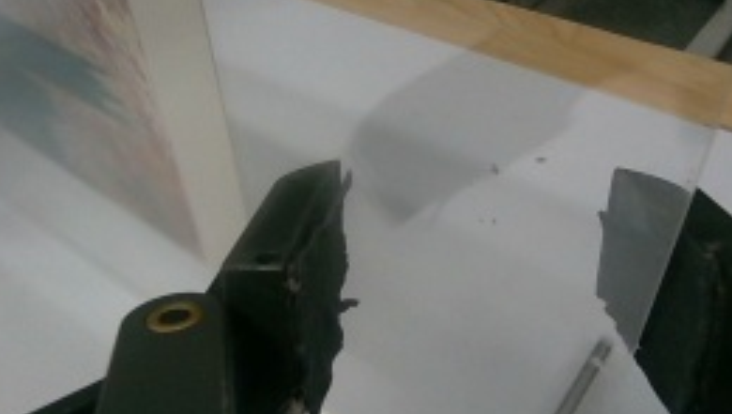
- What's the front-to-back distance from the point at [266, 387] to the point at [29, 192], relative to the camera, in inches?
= 8.3
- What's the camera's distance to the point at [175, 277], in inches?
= 9.6
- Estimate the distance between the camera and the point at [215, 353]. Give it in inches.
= 2.6
